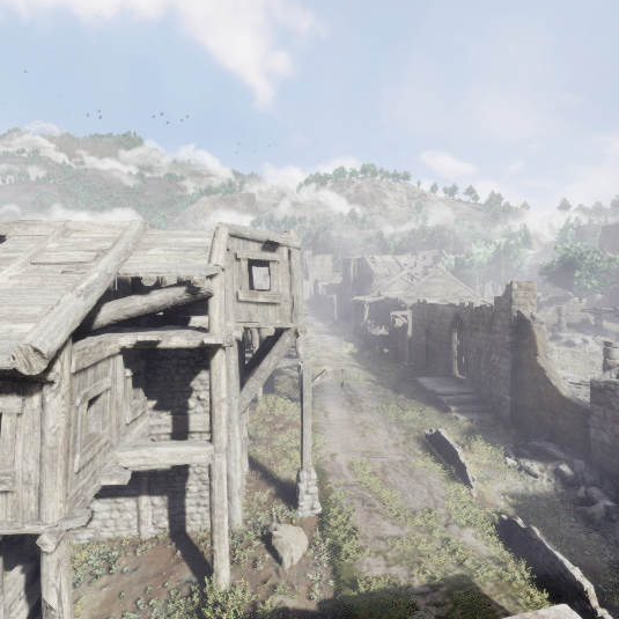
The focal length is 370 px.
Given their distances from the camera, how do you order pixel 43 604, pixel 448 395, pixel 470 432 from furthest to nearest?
pixel 448 395
pixel 470 432
pixel 43 604

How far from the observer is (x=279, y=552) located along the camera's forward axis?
10399mm

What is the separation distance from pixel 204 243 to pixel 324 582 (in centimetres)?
938

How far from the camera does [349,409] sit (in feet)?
64.8

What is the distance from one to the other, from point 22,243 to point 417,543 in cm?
1346

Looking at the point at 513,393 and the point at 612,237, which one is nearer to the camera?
the point at 513,393

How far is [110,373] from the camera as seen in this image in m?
8.49

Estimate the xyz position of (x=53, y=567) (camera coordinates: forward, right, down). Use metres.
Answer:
(6.41, -4.34, 4.35)

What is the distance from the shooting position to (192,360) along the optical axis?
11.2 metres

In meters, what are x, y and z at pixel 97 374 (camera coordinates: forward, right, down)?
(7.86, -4.54, 1.37)

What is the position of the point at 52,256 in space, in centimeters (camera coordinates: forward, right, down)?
(888, -639, -133)

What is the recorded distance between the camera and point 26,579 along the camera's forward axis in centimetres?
903

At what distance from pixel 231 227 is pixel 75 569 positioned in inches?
399

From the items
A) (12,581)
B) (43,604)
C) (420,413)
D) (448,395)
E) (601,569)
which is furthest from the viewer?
(448,395)

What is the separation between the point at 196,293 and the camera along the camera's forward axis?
8.85 m

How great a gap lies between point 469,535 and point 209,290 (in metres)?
10.1

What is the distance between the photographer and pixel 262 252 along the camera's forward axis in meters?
11.3

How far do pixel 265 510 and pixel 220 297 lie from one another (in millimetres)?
7490

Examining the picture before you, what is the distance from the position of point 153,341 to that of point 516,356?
16641 millimetres

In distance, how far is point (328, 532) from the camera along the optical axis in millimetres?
11327

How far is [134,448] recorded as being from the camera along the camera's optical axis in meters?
8.96

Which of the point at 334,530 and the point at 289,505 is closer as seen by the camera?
the point at 334,530

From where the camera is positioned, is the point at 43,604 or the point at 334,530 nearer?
the point at 43,604
